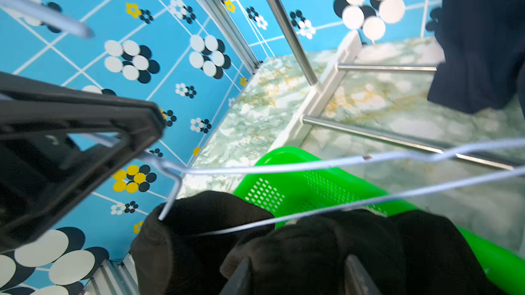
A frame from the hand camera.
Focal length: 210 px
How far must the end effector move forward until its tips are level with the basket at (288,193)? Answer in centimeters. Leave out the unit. 25.6
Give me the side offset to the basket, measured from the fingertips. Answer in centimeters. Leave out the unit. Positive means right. -1.0
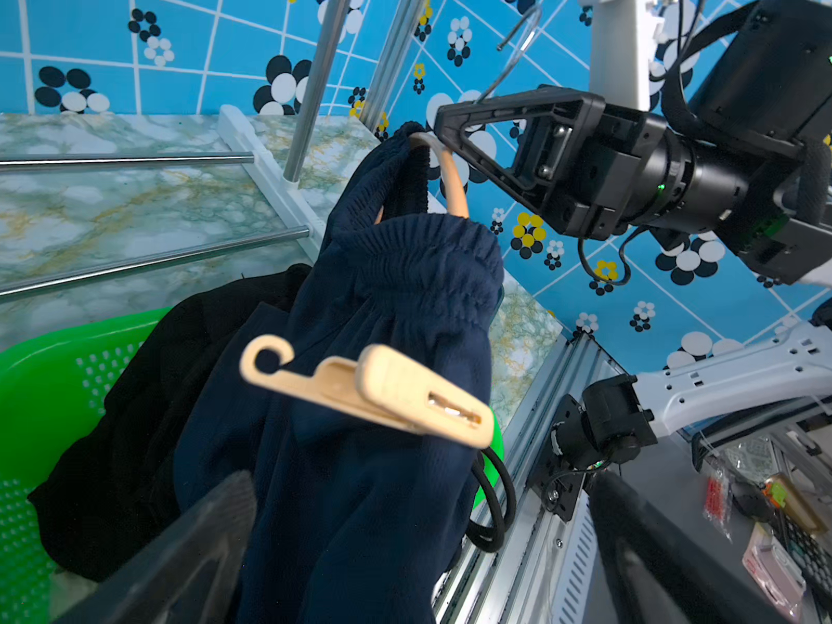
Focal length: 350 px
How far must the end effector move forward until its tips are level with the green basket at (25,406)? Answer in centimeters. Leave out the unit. 11.7
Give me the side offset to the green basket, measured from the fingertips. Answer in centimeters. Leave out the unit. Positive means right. -26.4
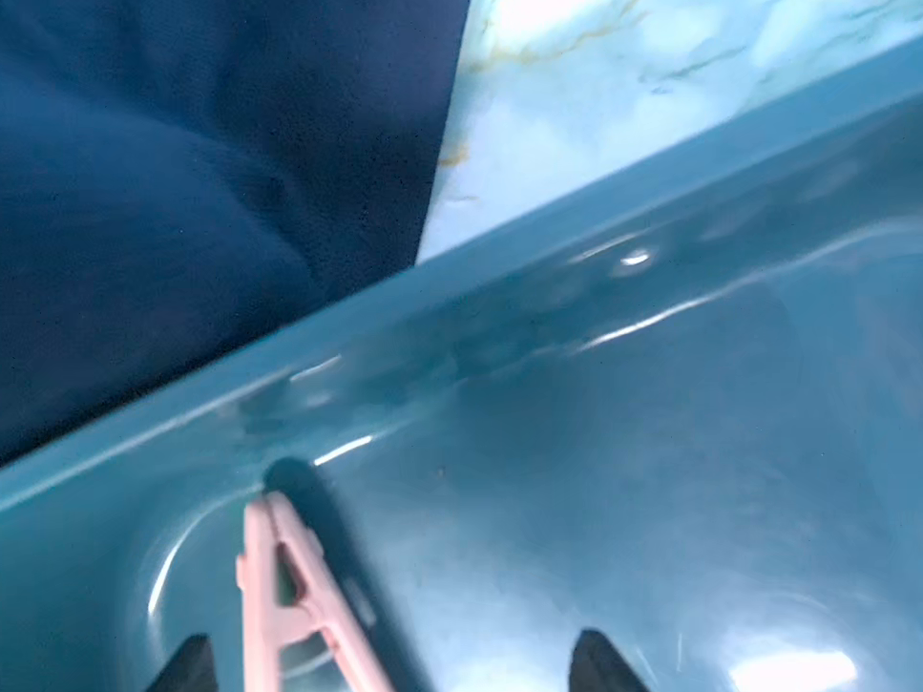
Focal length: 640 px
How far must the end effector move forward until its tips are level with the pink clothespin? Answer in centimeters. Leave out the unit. 4.2
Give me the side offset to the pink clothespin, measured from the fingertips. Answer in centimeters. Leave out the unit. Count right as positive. -2.2
